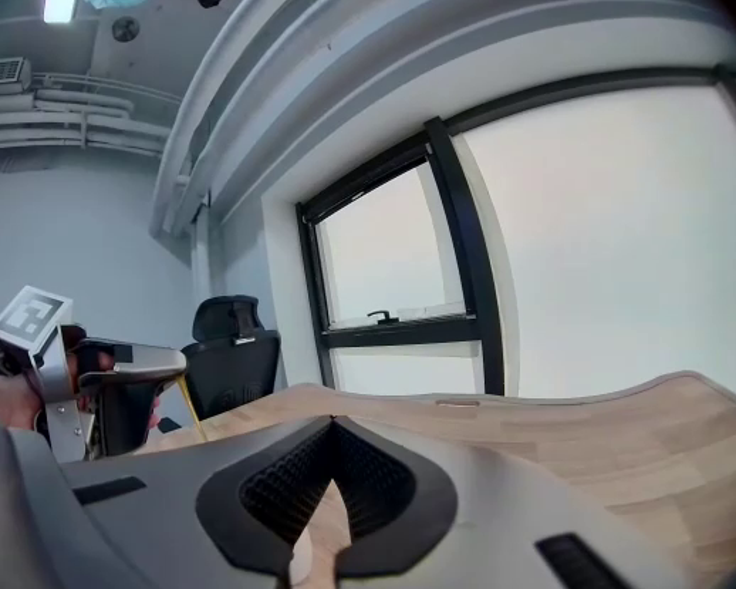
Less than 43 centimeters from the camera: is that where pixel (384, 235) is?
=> no
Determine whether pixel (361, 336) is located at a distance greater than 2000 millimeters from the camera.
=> no
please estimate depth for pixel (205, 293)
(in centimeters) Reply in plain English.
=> Pixel (205, 293) has a depth from the camera of 118.8 centimeters.
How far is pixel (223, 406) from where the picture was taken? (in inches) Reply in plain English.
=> Along the camera's viewing axis, pixel (223, 406) is 27.8 inches out.
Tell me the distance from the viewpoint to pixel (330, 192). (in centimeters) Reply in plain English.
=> The distance between the lens and pixel (330, 192) is 115.8 centimeters.
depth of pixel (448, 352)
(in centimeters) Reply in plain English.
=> Seen from the camera, pixel (448, 352) lies at a depth of 89.4 centimeters.
